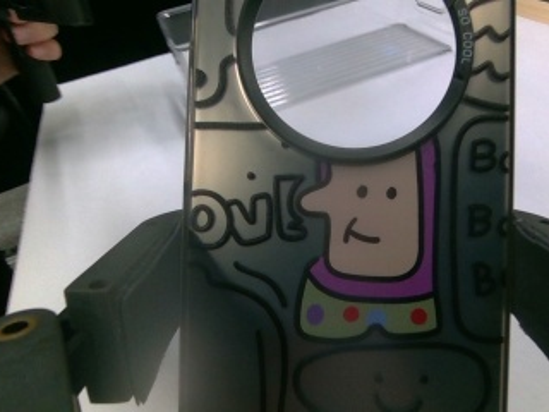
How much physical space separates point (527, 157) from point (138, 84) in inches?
15.06

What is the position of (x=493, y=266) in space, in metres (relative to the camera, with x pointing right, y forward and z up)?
(0.045, 0.073, -0.013)

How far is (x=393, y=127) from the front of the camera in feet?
0.900

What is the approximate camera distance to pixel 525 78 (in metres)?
0.290

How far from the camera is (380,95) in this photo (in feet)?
1.022

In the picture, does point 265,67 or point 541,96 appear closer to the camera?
point 541,96

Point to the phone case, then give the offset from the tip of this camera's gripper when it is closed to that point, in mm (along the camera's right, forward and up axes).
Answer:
(350,224), offset (-4, -36, 3)

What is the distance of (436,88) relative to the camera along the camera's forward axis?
0.992ft

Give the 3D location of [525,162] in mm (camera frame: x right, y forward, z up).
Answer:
(160, 222, 28)

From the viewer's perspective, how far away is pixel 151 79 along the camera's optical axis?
0.426 meters

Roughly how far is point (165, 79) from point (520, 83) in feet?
1.140

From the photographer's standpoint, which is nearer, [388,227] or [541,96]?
[388,227]

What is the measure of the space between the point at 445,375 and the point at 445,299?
1.5cm

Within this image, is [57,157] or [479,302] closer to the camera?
[479,302]

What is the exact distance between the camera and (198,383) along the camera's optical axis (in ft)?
0.266

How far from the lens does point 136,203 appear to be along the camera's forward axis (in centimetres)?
27.1

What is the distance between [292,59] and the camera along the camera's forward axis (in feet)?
1.300
